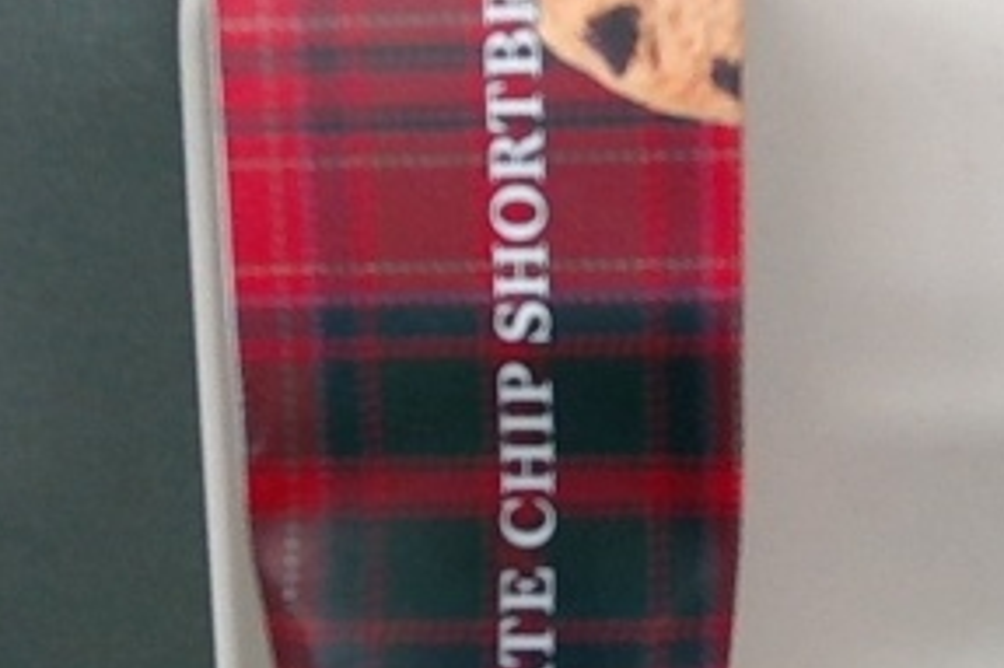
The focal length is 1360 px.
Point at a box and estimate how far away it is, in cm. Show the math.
Pixel: (491, 386)
Opposite edges: (245, 416), (741, 403)
Size in pixels = √((741 - 245)² + (416 - 403)²) = 496 px
True size ≈ 3.7 cm
Distance from the camera = focal length · true size / size in pixels = 1360 · 3.7 / 496 = 10.1 cm
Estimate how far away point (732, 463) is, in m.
0.102
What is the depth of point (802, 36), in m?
0.199
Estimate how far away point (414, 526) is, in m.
0.102
